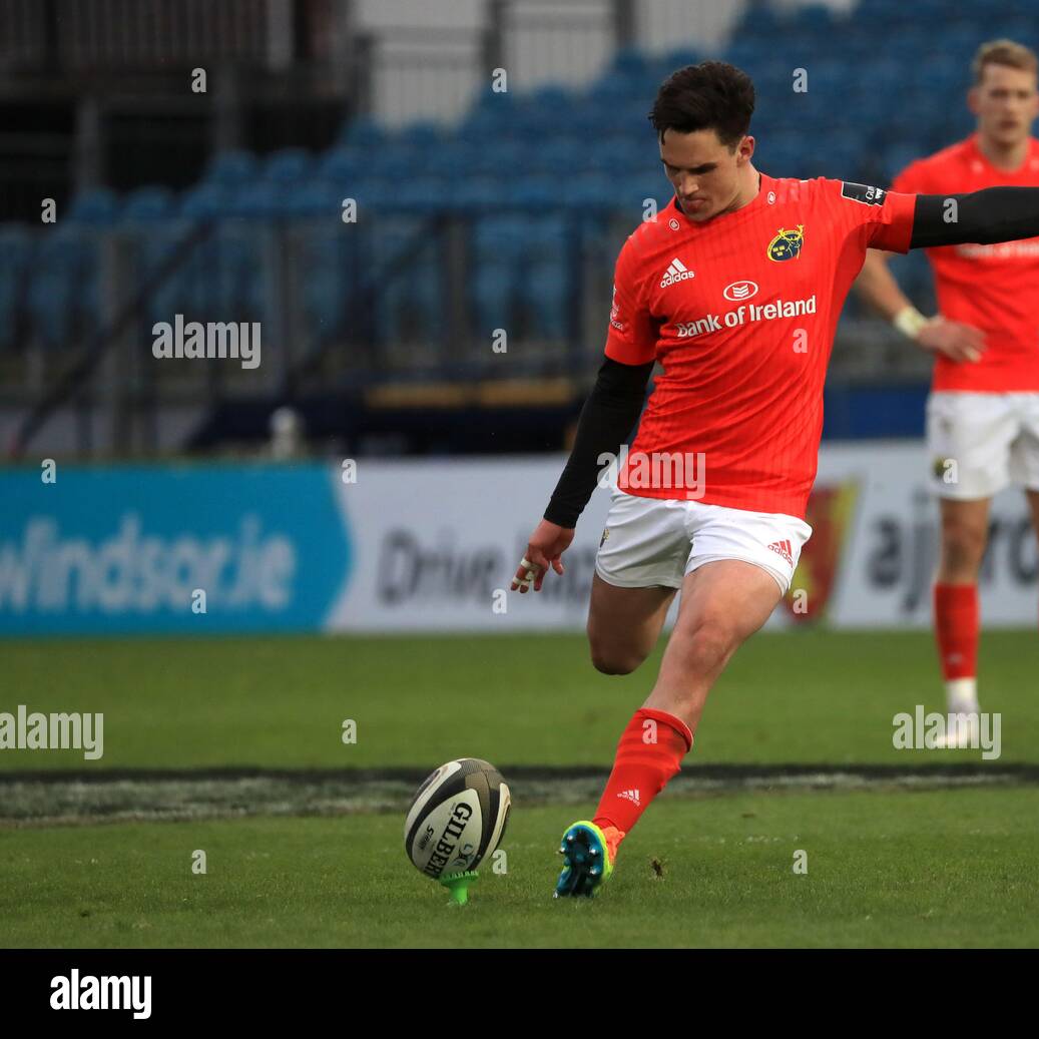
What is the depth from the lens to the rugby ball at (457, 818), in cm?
593.8
